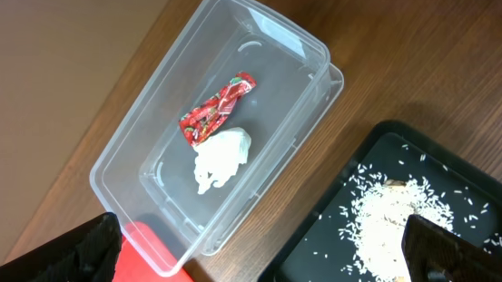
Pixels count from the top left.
Prompt: If the robot picked up the black tray at (394, 143), which horizontal direction would it need to carry it to reach the red wrapper?
Response: left

Prompt: Would the fingertips undershoot the red wrapper if the gripper advanced 600 millimeters? Answer yes or no.
Response: no

